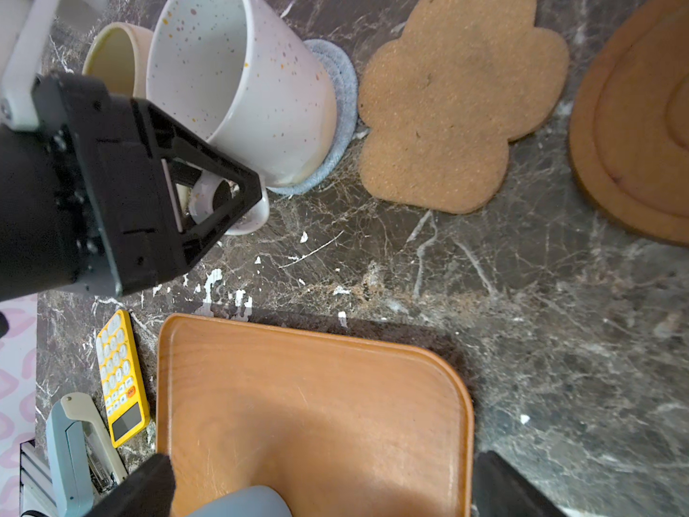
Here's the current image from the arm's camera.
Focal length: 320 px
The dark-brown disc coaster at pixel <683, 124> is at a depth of 137 mm.
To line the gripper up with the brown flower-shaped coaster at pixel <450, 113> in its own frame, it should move 79 mm to the right and 88 mm up.
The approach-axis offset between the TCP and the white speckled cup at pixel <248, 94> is 116 mm.
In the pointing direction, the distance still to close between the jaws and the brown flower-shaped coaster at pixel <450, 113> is 149 mm.
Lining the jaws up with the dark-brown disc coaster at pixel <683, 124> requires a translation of 156 mm to the right and 84 mm up.
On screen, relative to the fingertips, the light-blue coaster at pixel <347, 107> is higher.
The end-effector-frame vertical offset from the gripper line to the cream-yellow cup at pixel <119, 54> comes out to 127 mm up.
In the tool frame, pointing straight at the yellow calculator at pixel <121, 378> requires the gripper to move down.
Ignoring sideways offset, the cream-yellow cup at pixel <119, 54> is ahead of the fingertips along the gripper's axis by 243 mm.
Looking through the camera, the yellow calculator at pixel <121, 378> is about 383 mm away.
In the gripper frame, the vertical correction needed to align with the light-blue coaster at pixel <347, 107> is 91 mm up.
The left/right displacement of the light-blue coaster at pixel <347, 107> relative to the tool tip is 22 mm to the right.
